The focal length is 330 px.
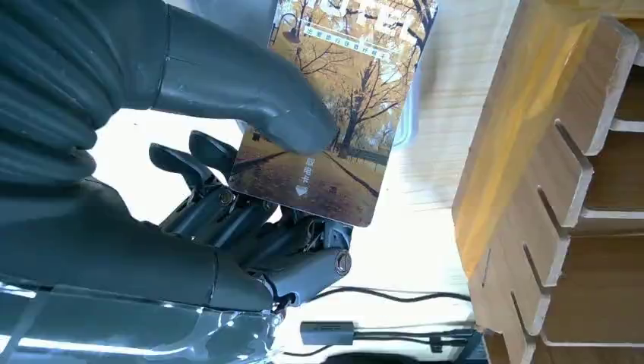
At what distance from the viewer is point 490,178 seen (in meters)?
0.178

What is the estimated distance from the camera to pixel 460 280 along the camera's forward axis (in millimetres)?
336

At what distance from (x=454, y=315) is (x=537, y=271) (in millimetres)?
312

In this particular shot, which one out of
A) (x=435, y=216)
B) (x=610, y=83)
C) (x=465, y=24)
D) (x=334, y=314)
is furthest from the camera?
(x=334, y=314)

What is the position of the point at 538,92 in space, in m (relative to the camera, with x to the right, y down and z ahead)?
(0.087, -0.037, 0.131)

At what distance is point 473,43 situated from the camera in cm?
16.4

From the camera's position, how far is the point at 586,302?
0.461ft

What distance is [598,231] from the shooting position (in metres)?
0.166

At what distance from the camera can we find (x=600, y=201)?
0.111m

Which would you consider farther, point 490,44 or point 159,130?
point 159,130

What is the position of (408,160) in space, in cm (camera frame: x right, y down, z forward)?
(5.8, -1.6, 22.2)

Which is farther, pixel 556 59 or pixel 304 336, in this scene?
pixel 304 336

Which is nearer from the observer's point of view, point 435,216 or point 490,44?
point 490,44

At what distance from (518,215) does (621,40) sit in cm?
7.6

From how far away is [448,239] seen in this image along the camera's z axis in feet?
0.931

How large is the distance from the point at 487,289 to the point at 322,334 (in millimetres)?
295

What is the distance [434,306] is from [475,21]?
0.324 metres

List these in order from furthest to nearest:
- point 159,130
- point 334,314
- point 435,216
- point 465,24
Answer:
point 334,314 > point 435,216 > point 159,130 > point 465,24

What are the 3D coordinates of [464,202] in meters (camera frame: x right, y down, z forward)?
(0.097, 0.013, 0.224)

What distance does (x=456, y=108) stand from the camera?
19.2 cm

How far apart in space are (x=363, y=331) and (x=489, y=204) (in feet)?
1.091

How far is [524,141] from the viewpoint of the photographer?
14.2 cm

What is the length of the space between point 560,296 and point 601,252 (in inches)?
1.53
